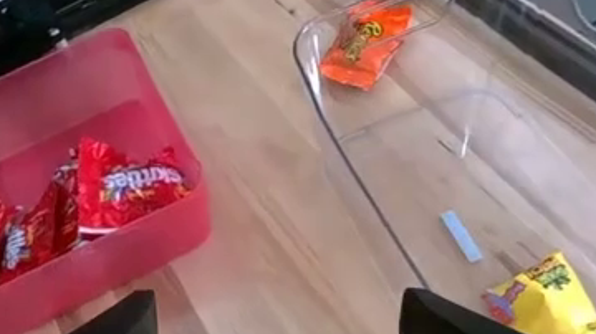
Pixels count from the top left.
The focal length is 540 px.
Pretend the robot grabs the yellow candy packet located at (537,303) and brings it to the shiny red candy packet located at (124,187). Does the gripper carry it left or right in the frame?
Left
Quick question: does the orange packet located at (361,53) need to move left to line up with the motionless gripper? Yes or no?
Yes
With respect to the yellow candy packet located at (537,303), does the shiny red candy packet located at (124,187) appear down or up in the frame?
Up
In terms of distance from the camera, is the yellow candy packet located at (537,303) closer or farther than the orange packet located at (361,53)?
Closer
